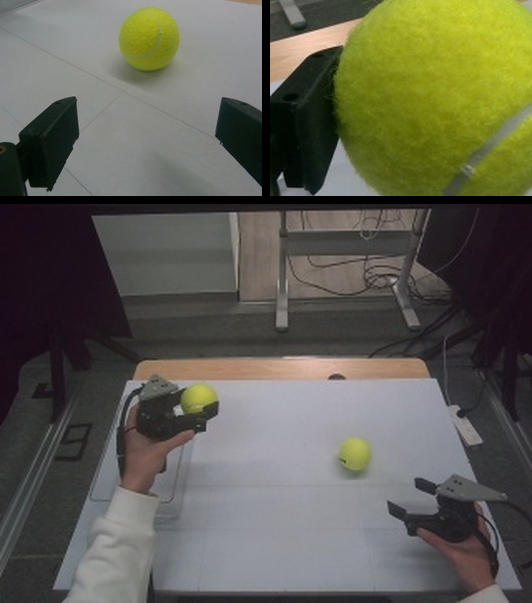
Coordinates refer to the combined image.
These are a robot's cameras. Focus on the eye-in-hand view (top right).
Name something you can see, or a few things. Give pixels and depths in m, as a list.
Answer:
- yellow tennis ball (450,96): 0.071 m

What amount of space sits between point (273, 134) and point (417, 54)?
43 mm

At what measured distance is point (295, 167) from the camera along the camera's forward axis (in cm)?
8.4

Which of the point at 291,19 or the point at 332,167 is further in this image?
the point at 291,19

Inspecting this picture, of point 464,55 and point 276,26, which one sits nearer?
point 464,55

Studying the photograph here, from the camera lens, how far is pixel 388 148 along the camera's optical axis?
3.11 inches

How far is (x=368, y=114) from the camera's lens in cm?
8.1

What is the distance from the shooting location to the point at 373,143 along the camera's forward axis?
0.268 ft

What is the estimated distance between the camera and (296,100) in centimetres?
7.8

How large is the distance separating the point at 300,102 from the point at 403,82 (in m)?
0.03

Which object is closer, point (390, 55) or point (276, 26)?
point (390, 55)

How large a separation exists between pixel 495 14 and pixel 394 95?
0.03 meters

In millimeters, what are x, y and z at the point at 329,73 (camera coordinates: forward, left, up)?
(96, 22, 8)

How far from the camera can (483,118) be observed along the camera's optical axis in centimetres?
7.0

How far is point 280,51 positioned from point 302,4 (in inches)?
54.81

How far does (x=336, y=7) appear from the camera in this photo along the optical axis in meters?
1.69

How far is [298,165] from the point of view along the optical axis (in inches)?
3.28

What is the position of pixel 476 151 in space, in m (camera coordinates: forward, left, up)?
(0.071, -0.018, -0.013)
